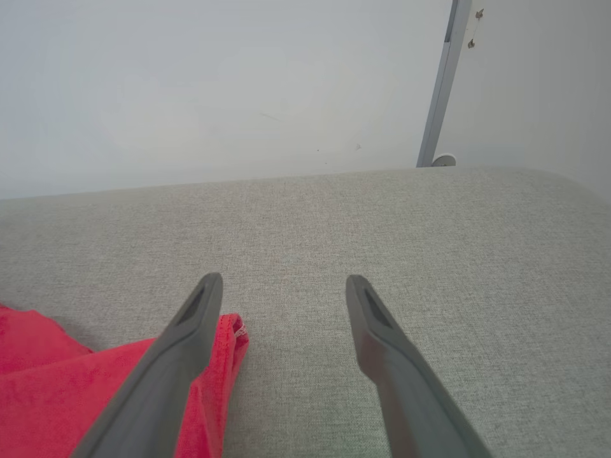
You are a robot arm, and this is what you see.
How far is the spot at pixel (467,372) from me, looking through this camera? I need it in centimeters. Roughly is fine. ~18 cm
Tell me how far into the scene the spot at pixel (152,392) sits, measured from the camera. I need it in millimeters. ~63 mm
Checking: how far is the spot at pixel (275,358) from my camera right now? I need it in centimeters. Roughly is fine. ~19 cm
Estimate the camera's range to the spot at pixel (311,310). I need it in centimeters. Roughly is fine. ~21 cm
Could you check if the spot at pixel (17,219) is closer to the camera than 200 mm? No
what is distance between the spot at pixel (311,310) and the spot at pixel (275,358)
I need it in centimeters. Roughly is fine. ~4 cm
